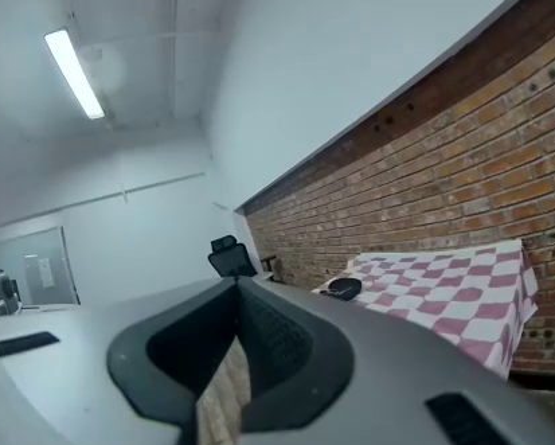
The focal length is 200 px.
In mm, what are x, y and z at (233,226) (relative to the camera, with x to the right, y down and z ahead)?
(-638, 69, 2922)

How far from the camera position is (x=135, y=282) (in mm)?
2358

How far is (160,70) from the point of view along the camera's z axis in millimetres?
1740

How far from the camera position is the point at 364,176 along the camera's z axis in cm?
105.0

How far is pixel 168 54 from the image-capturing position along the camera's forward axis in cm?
156.3

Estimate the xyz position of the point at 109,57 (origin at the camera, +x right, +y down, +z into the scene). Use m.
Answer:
(-1.713, -1.659, 1.210)

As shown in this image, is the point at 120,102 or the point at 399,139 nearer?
the point at 399,139

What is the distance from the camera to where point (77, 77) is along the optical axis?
949 millimetres

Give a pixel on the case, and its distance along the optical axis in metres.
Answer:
(346, 288), 0.854 metres

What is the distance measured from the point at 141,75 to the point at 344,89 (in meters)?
2.412

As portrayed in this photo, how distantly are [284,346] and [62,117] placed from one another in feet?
12.060

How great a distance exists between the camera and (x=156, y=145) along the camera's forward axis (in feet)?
8.507

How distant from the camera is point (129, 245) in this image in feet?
7.778

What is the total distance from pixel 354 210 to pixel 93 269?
3.159m

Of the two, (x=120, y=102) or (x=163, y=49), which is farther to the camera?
(x=120, y=102)

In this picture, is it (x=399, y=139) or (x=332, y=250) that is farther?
(x=332, y=250)

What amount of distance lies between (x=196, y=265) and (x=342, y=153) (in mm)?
2395

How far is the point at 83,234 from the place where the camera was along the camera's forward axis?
6.897ft
